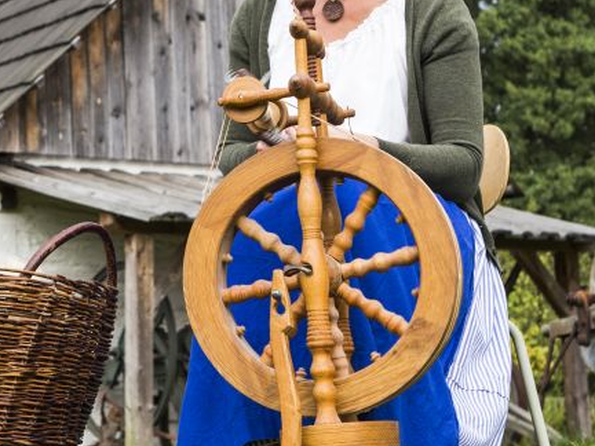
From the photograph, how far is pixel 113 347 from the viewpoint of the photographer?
10052 mm

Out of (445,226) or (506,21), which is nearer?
(445,226)

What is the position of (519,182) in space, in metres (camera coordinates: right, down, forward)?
(3.11, -0.58, 20.17)

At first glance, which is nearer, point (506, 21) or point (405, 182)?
point (405, 182)

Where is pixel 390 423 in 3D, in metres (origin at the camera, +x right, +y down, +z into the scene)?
(0.16, 0.36, 2.58)

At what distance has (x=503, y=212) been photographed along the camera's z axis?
37.7 ft

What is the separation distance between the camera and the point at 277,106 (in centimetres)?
266

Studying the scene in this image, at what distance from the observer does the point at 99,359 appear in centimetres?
338

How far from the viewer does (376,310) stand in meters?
2.53

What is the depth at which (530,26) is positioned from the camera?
68.8 feet

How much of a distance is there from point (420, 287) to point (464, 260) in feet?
1.18

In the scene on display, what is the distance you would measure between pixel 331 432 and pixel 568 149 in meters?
19.1

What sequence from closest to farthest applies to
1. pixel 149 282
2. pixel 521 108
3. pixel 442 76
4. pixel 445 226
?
pixel 445 226 < pixel 442 76 < pixel 149 282 < pixel 521 108

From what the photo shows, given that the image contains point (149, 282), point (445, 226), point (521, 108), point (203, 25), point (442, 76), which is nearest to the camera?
point (445, 226)

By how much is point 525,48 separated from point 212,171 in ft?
59.8

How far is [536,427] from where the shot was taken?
3339 mm

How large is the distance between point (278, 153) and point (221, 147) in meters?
0.51

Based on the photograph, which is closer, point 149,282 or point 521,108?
point 149,282

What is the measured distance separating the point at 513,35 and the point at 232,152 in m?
18.5

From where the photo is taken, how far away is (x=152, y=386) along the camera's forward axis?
904cm

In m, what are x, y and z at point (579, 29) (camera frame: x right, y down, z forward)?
(4.13, -2.86, 21.06)

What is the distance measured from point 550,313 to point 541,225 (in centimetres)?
711

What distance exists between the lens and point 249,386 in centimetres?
263
